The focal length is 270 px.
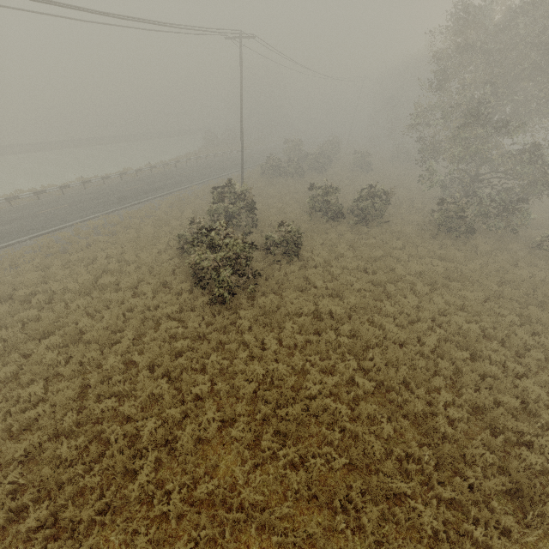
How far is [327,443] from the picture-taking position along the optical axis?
7480 millimetres

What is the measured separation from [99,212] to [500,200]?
2777 centimetres

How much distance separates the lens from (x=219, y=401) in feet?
27.7

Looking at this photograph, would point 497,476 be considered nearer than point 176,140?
Yes

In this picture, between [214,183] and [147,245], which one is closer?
[147,245]

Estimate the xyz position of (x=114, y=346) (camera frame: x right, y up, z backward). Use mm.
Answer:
(-5591, -2533, -9594)

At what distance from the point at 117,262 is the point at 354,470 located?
14.9 metres

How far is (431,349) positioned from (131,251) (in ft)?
50.7

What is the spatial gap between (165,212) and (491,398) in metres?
21.7

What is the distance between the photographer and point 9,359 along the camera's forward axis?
924 centimetres

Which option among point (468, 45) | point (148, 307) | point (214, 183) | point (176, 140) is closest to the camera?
point (148, 307)

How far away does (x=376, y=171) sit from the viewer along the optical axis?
3397 cm

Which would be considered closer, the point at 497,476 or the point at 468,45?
the point at 497,476

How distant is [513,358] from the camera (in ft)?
32.0

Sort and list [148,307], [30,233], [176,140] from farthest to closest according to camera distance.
1. [176,140]
2. [30,233]
3. [148,307]

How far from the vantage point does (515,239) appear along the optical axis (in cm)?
1862

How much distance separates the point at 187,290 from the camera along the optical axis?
1308 centimetres

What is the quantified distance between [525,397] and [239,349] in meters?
9.18

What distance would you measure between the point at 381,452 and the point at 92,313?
11.7 meters

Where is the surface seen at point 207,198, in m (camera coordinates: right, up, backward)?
(-6.10, 6.88, -24.88)
